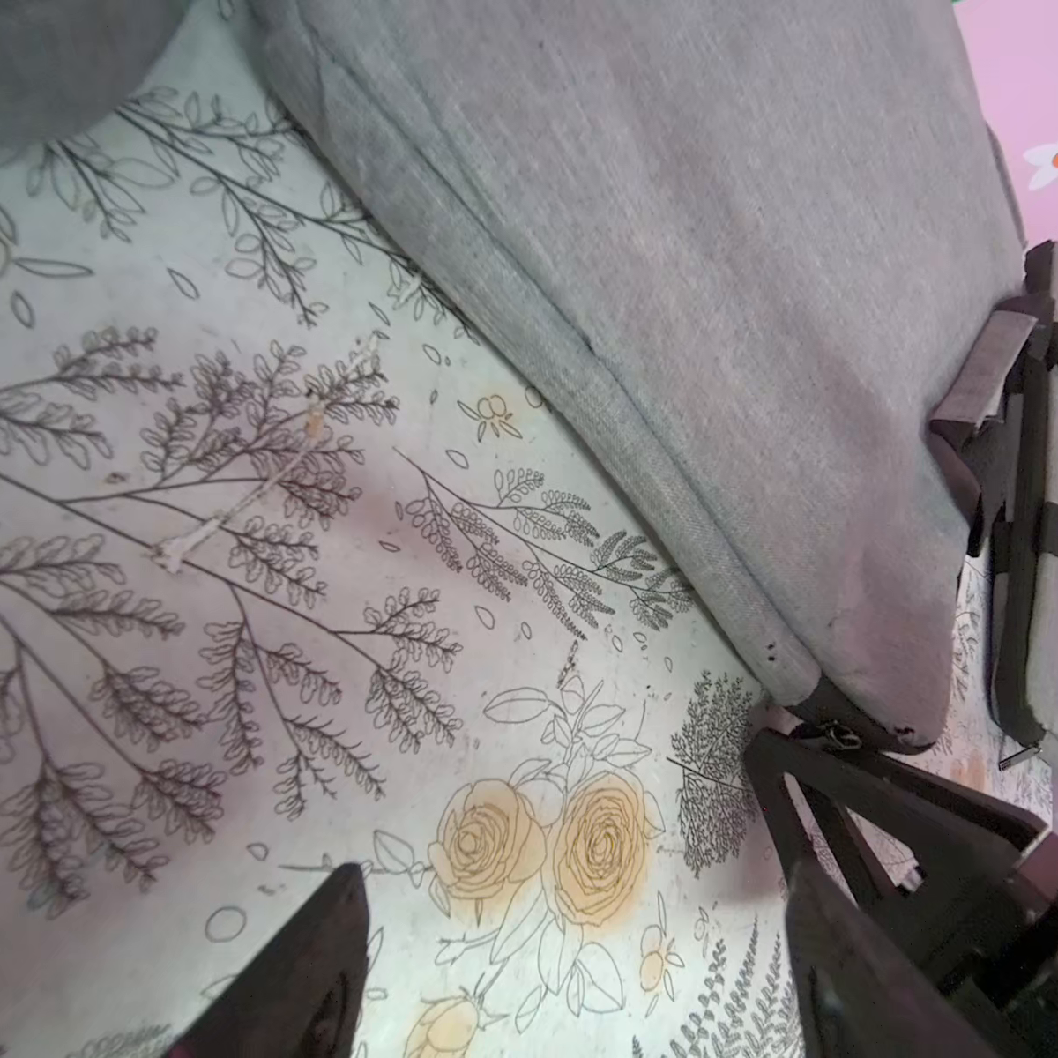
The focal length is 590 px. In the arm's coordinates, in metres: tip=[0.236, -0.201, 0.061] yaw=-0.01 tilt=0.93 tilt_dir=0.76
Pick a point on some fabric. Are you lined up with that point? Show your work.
Fabric: at (702, 200)
Going straight down, the gripper lands at: (427, 813)
Error right in the image ≈ 0.056 m
Error up in the image ≈ 0.146 m
Image right, in the arm's axes = (cos(yaw), sin(yaw)) = (cos(-0.01), sin(-0.01)) = (1.000, -0.010)
Image up, in the arm's axes = (-sin(yaw), cos(yaw)) = (0.010, 1.000)
Move = error right × image right + error up × image up = 0.056 × (1.000, -0.010) + 0.146 × (0.010, 1.000) = (0.057, 0.145) m
Target = tip + move = (0.236, -0.201) + (0.057, 0.145) = (0.293, -0.056) m
Distance to move = √(0.057² + 0.145²) = 0.156 m
Lined up (within 0.02 m)? 0.156 ≥ 0.02, so no
